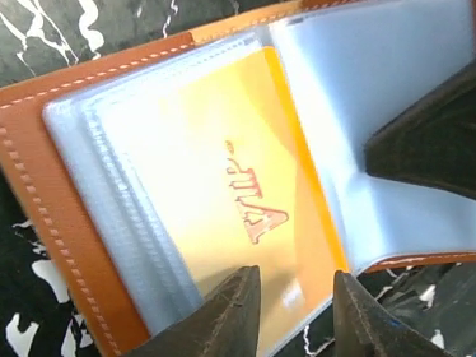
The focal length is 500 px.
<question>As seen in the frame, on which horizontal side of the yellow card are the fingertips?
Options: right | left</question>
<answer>right</answer>
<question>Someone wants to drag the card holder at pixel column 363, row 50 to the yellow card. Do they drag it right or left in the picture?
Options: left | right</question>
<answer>left</answer>
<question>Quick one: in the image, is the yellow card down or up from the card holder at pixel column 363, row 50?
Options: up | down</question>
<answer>down</answer>
